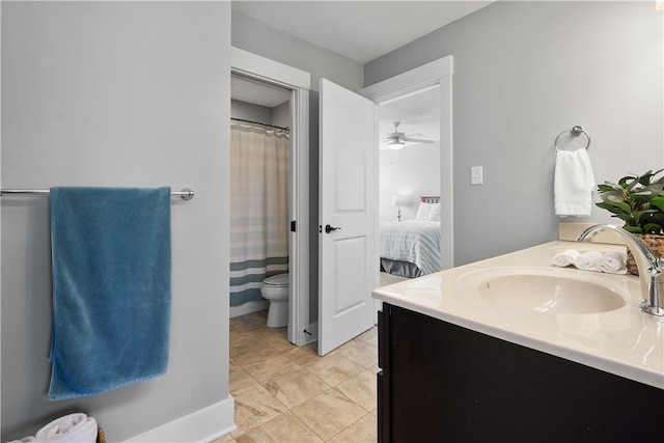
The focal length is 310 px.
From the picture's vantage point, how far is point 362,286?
103 inches

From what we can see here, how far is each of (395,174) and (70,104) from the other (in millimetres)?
6488

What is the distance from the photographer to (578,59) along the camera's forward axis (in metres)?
1.67

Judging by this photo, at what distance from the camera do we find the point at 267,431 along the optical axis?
1.48 metres

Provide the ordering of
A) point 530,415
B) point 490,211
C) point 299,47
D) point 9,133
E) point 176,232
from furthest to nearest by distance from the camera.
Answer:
point 299,47, point 490,211, point 176,232, point 9,133, point 530,415

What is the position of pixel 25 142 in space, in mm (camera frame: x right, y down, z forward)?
(-1007, -259, 1030)

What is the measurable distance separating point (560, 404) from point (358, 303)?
215cm

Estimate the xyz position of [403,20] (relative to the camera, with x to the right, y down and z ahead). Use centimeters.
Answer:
(49, -140, 218)

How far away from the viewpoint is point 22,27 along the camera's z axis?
102cm

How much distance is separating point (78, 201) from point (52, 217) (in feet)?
0.28

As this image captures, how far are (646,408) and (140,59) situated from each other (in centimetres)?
169

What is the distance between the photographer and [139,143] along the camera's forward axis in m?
1.24

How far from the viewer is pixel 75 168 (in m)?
1.12

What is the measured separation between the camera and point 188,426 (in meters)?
1.36

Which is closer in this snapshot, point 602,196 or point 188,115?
point 602,196

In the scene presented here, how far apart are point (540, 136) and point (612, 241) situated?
0.68 meters

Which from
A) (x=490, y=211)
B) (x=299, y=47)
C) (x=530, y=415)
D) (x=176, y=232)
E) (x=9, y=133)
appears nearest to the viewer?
(x=530, y=415)

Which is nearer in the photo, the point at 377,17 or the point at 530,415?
the point at 530,415

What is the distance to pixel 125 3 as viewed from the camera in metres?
1.20

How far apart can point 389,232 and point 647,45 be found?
3437 millimetres

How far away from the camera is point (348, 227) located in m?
2.45

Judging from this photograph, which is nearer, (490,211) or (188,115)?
(188,115)

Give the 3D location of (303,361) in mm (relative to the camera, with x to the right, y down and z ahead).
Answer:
(-197, 966, 2164)
